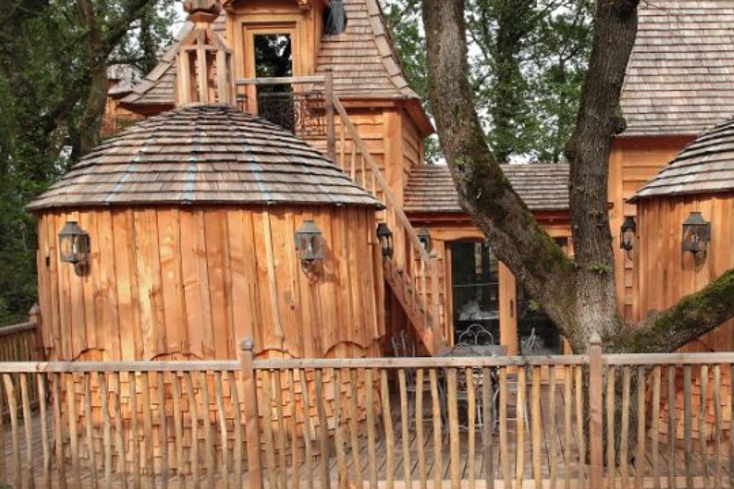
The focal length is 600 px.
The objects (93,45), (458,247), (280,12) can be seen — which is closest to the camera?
(280,12)

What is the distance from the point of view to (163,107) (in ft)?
35.9

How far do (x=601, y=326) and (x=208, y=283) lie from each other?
390 centimetres

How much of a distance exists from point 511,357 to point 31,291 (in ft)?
41.8

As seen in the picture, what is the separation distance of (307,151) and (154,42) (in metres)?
12.9

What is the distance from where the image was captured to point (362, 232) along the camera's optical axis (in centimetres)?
723

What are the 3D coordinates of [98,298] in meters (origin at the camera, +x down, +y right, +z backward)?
(0.52, -2.71, -6.58)

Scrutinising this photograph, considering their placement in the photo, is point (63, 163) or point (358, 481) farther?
point (63, 163)

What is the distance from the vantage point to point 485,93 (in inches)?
804

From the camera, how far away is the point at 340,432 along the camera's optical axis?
5.43 m

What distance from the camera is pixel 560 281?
18.6 feet

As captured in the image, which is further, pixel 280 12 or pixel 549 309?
pixel 280 12

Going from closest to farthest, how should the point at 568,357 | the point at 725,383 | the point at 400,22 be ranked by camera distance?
1. the point at 568,357
2. the point at 725,383
3. the point at 400,22

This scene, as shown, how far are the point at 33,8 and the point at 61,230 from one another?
12240mm

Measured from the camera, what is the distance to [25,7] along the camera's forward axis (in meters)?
15.8

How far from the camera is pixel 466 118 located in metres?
5.75

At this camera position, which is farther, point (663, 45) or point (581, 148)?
point (663, 45)

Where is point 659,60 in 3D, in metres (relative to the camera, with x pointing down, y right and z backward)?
(-3.74, 5.94, -11.30)

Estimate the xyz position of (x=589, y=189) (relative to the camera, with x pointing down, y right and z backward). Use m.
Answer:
(-0.54, 2.17, -5.58)

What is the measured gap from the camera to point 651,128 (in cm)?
1034

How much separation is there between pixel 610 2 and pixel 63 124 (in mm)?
15327

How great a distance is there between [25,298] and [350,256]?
11481mm

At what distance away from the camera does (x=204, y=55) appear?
24.7 ft
